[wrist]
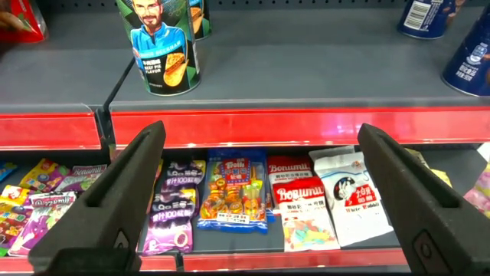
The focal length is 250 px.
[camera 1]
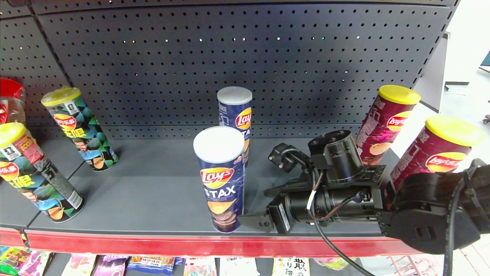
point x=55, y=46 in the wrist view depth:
37.2 centimetres
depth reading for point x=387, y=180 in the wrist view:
10.0 centimetres
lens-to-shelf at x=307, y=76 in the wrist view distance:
30.1 centimetres
